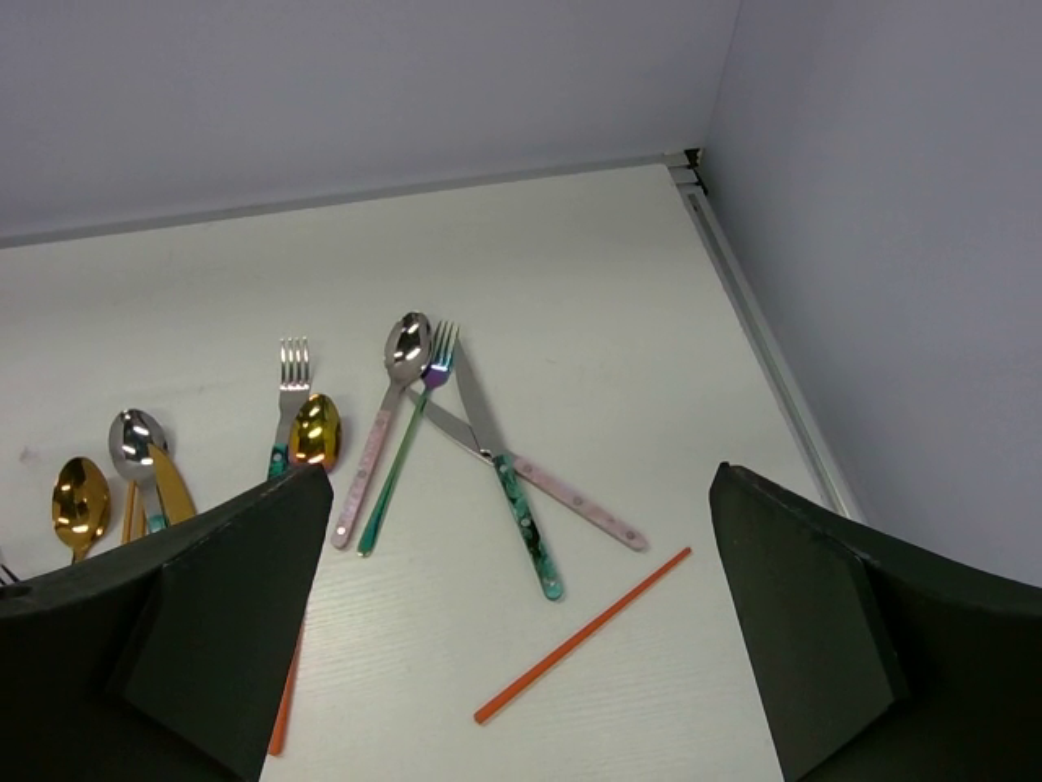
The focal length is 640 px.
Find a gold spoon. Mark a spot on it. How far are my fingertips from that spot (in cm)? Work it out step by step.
Where the fingertips would meet: at (515, 478), depth ≈ 14.9 cm
Gold spoon: at (315, 432), depth ≈ 48.9 cm
Ahead = object depth - fingertip depth = 48.9 - 14.9 = 34.0 cm
Right of the fingertips ≈ -15.3 cm
Down from the fingertips ≈ 1.3 cm
Straight-line distance = √(ahead² + right² + down²) = √(34.0² + (-15.3)² + 1.3²) = 37.3 cm
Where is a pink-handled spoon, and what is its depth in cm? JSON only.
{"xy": [378, 432], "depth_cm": 51.2}
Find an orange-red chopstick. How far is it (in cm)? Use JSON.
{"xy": [582, 636], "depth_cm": 42.8}
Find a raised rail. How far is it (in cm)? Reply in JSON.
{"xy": [766, 351], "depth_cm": 56.2}
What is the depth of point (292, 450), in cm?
49.4
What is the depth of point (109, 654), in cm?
7.2
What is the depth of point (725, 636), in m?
0.428
